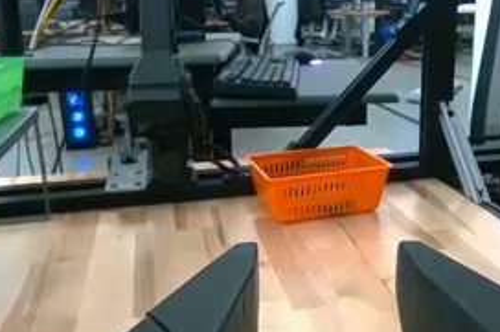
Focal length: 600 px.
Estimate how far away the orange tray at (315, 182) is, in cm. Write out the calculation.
Real span ≈ 15.2 cm
Opposite edges: (256, 190), (387, 175)
Apparent span = √((387 − 256)² + (190 − 175)²) = 132 px
Distance = focal length × real span ÷ apparent span = 600 × 15.2 ÷ 132 = 69.1 cm
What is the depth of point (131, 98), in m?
0.70
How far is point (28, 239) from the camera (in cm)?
64.9
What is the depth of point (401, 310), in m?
0.10
